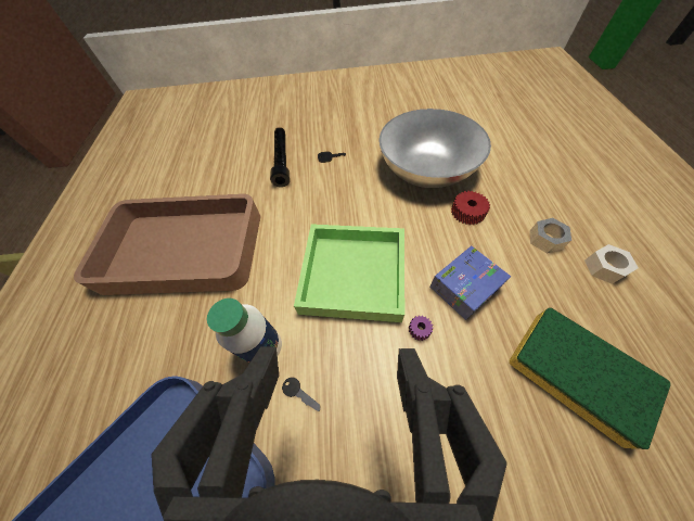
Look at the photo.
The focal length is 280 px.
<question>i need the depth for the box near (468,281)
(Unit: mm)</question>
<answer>316 millimetres</answer>
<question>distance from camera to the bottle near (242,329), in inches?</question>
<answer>9.4 inches</answer>
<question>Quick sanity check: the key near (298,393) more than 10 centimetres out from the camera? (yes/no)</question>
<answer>yes</answer>
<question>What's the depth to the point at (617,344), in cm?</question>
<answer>30.1 centimetres</answer>
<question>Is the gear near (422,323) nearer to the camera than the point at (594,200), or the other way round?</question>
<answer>the gear near (422,323)</answer>
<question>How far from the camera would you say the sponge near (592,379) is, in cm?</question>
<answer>26.2 centimetres</answer>
